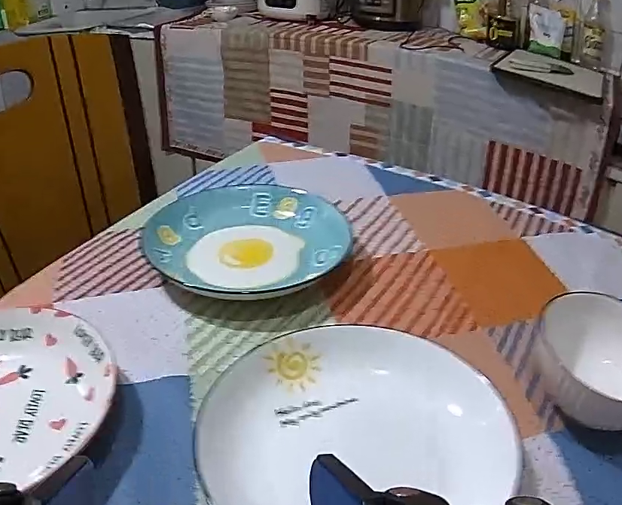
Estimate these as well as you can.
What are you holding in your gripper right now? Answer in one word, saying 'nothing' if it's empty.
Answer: Nothing
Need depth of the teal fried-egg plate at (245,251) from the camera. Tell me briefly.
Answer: About 21.5 in.
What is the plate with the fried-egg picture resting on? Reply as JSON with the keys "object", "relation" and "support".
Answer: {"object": "fried-egg plate", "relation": "on", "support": "table covered with a patchwork cloth"}
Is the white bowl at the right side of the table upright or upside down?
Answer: Upright
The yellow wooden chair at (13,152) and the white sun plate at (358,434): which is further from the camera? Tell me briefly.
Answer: the yellow wooden chair
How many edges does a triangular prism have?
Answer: Nine edges
